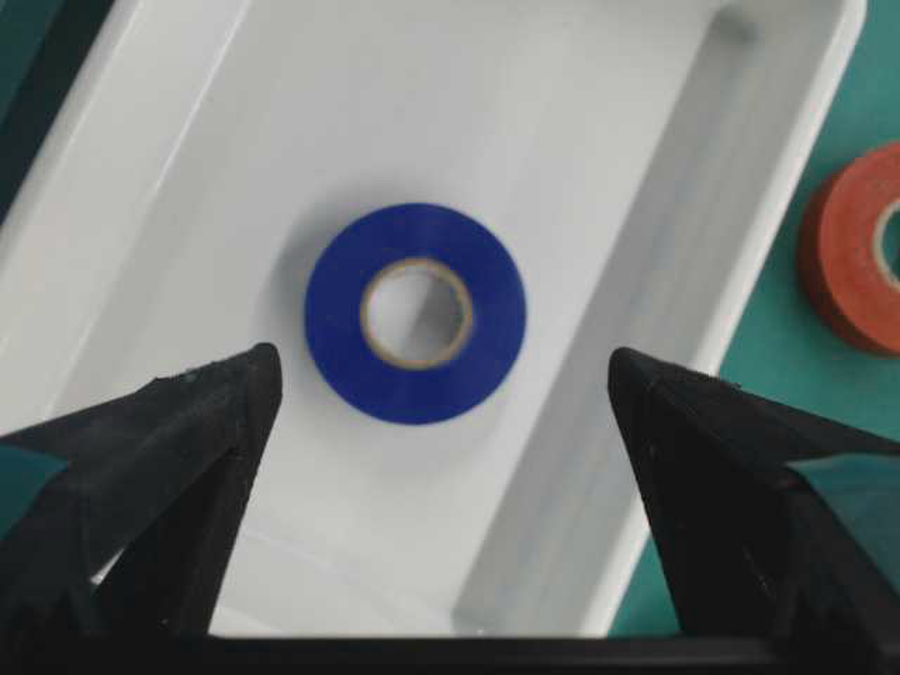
| the blue tape depth estimate (centimetres) | 30 |
| the blue tape real width (centimetres) | 7 |
